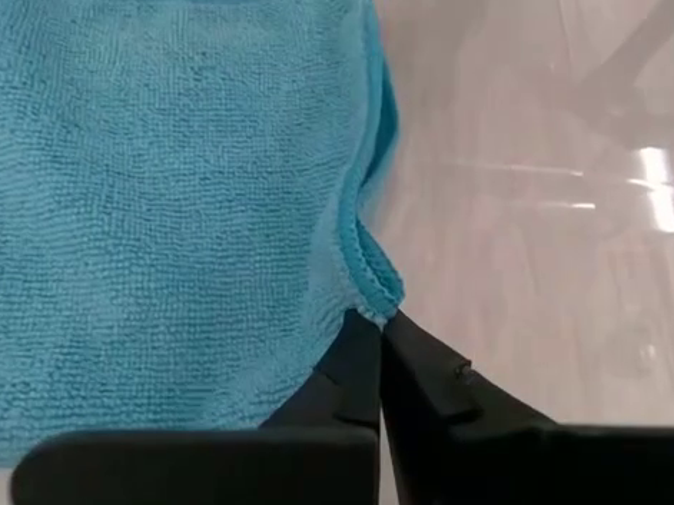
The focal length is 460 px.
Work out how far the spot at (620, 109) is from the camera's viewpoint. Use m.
It's 0.204 m away.

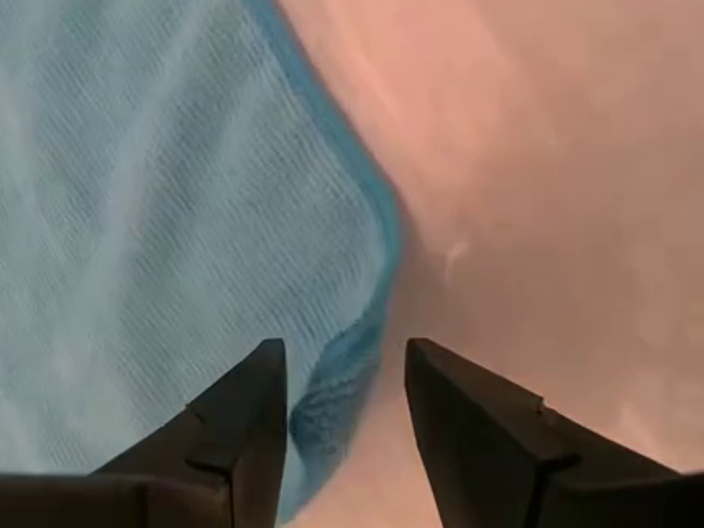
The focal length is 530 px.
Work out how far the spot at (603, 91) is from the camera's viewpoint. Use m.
It's 0.121 m away.

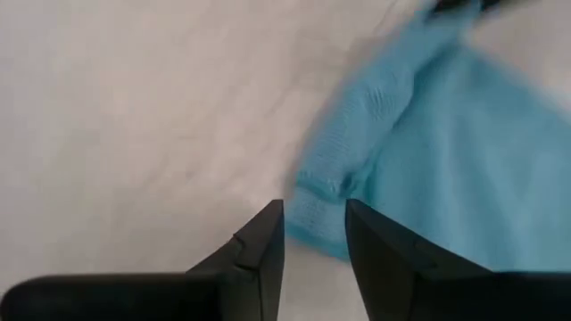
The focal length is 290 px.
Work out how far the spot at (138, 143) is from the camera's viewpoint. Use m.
It's 0.142 m away.

